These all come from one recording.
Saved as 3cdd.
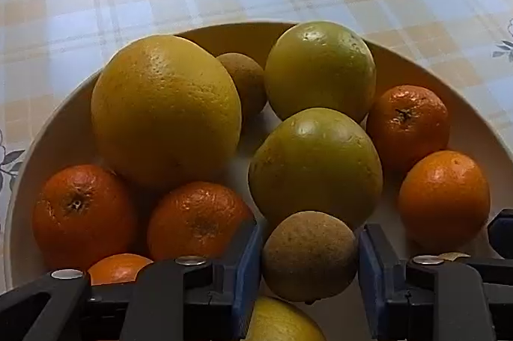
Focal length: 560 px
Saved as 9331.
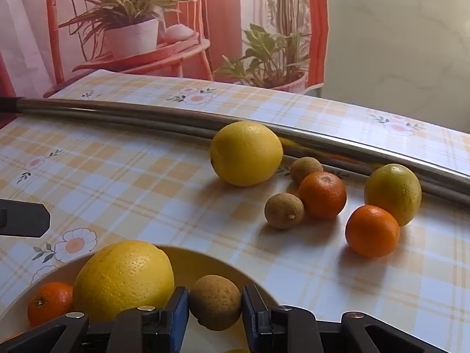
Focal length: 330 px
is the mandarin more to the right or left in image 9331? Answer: left
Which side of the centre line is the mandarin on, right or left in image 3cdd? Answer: right
